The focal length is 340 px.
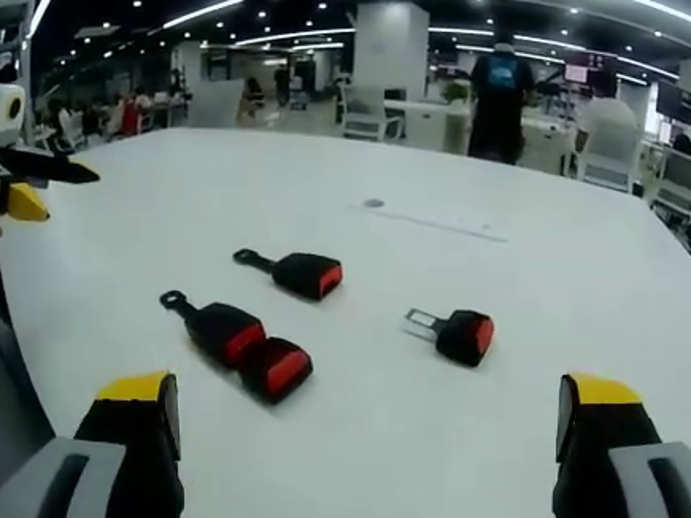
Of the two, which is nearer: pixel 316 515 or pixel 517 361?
pixel 316 515

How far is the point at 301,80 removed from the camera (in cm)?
547.6

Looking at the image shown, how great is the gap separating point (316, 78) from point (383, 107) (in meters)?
3.080

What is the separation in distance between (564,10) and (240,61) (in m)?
6.004

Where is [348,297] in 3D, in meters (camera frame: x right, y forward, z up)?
(0.003, 0.377, -0.044)

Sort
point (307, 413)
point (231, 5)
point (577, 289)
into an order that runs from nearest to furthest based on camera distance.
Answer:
point (307, 413) → point (577, 289) → point (231, 5)

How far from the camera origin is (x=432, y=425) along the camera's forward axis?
9.02 inches

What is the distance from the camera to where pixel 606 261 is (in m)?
0.436

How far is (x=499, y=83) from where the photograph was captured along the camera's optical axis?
226.1 cm

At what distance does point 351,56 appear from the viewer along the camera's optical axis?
5.079 meters

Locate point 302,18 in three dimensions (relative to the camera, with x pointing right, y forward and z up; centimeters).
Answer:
(-84.3, 504.8, 444.2)

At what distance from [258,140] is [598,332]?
1.312 meters

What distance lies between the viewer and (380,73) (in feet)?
16.249

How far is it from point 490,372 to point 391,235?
28.8cm

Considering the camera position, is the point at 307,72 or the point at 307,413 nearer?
the point at 307,413

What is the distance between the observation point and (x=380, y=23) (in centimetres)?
452.6

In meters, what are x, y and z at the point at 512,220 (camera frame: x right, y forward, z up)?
(0.317, 0.582, 0.071)

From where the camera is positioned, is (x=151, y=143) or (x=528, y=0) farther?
(x=528, y=0)

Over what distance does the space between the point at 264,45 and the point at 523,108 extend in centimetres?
539.0

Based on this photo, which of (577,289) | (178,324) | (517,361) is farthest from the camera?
(577,289)

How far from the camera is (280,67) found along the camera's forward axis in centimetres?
572.4

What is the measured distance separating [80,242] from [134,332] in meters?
0.334

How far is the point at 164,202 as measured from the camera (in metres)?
0.652
